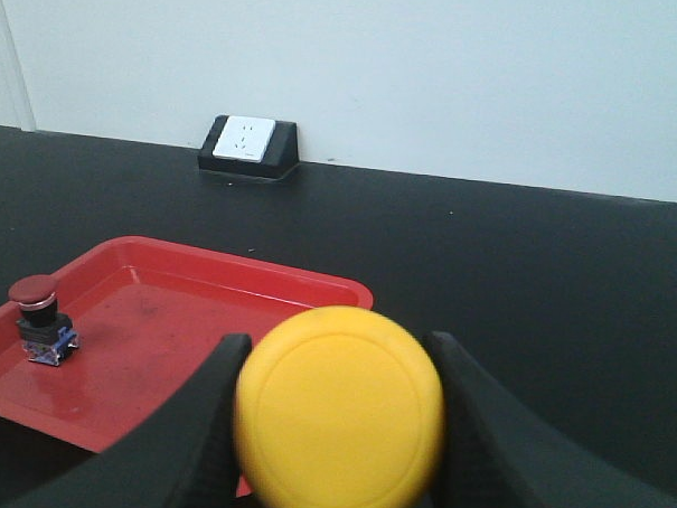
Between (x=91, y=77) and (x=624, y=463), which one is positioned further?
(x=91, y=77)

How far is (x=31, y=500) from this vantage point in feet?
0.21

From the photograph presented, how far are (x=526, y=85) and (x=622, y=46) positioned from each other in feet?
0.41

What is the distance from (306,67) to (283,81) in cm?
4.7

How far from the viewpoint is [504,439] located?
78mm

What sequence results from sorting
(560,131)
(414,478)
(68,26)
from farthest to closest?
(68,26)
(560,131)
(414,478)

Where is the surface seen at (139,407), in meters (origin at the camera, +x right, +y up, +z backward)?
(-0.164, -0.127, -0.463)

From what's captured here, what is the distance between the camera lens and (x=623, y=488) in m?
0.07

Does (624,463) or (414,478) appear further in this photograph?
(624,463)

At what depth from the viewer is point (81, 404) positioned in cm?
46.7

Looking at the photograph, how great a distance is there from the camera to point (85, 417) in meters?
0.45

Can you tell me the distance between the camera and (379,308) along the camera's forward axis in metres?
0.58

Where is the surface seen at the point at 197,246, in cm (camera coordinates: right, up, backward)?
(-17.8, 0.9, -70.1)

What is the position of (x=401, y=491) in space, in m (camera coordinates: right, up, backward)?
(0.011, -0.041, -0.097)

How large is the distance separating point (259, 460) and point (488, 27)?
78.5cm

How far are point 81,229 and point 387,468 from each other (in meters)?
0.74

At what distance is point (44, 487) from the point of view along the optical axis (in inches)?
2.61

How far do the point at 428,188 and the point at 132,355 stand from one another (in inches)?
19.96

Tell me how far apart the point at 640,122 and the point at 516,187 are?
18.4 cm

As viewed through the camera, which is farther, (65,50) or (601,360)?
(65,50)

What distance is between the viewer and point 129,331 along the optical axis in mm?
550

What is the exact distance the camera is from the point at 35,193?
2.777 ft

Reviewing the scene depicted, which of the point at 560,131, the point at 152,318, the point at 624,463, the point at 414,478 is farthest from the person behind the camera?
the point at 560,131
